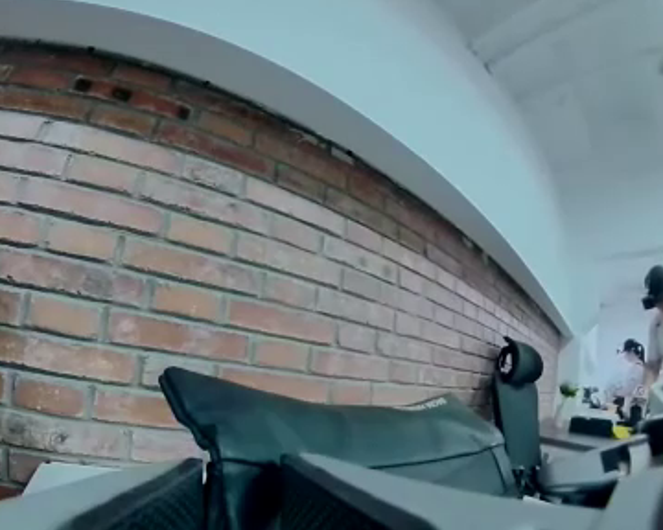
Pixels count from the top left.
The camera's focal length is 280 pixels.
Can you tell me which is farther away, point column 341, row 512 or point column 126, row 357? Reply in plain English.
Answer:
Of point column 341, row 512 and point column 126, row 357, the one farther from the camera is point column 126, row 357.
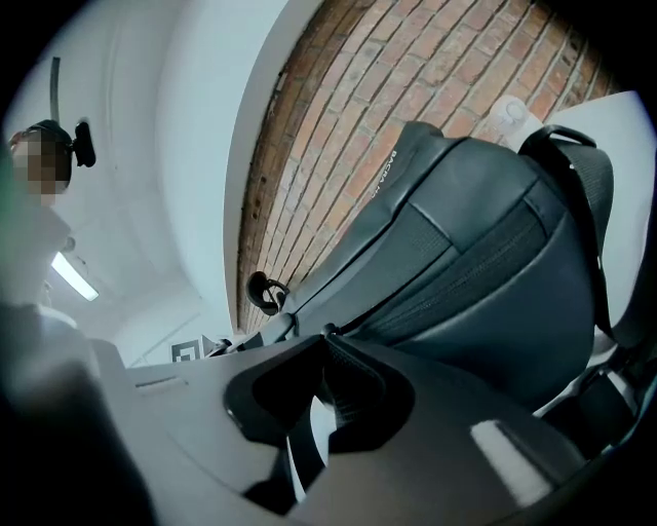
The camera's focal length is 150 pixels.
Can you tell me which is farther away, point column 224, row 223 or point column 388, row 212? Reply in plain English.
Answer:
Of point column 224, row 223 and point column 388, row 212, the one farther from the camera is point column 224, row 223.
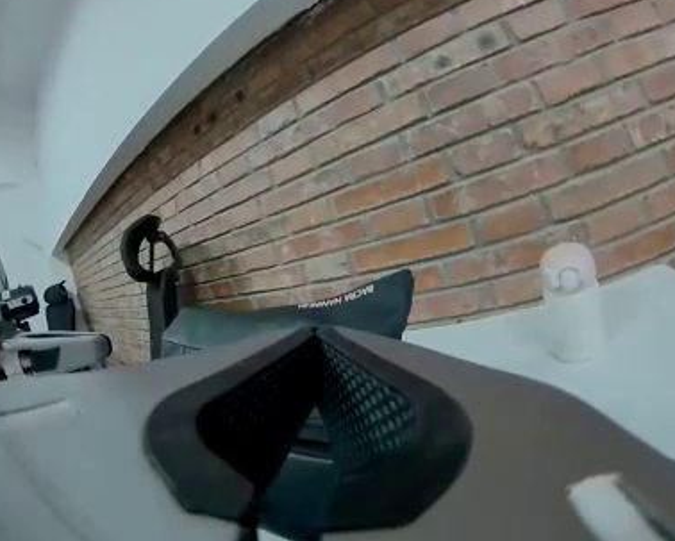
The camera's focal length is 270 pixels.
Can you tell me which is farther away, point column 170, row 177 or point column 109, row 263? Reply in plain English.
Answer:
Of point column 170, row 177 and point column 109, row 263, the one farther from the camera is point column 109, row 263.
